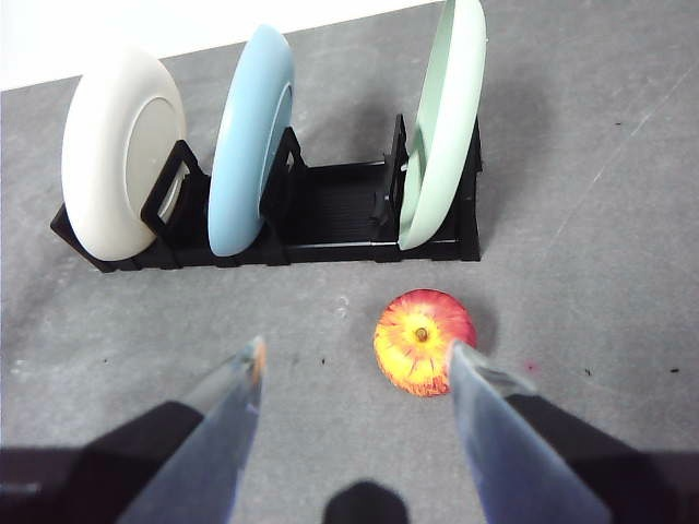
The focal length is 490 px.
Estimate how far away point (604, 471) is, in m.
0.067
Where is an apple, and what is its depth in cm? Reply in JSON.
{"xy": [418, 326], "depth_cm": 32.6}
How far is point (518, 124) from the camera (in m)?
0.498
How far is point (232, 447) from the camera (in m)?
0.105
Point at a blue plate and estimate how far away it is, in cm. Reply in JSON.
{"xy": [256, 119], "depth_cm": 34.4}
